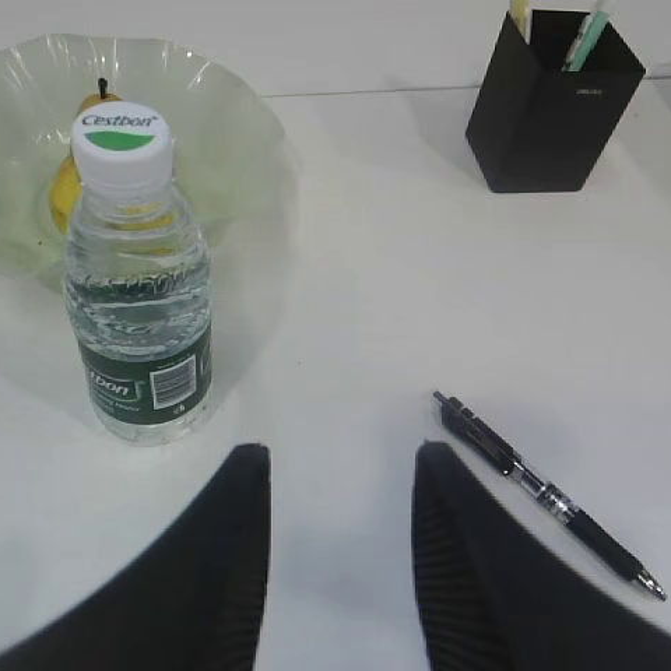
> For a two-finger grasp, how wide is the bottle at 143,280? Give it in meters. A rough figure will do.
0.05 meters.
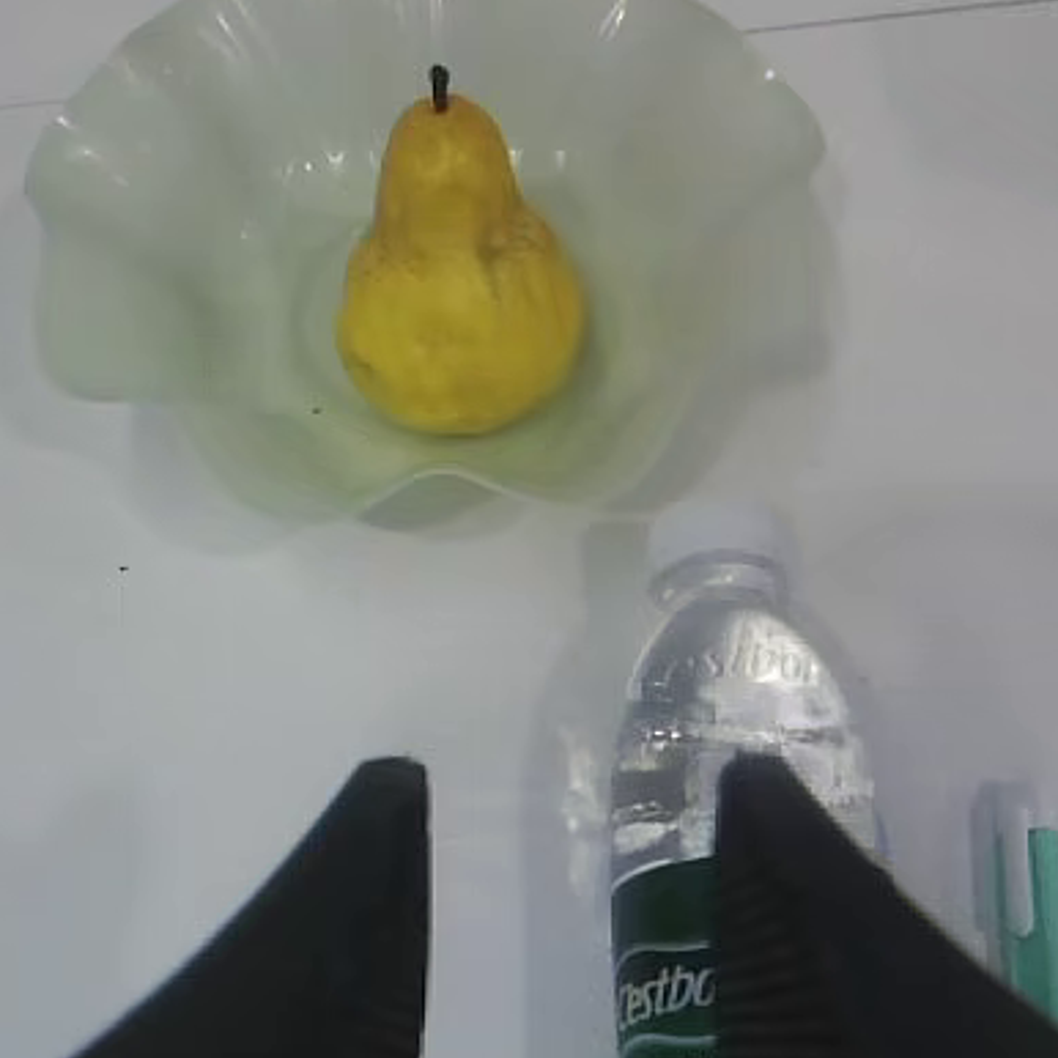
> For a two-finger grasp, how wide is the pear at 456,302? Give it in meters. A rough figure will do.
0.06 meters.
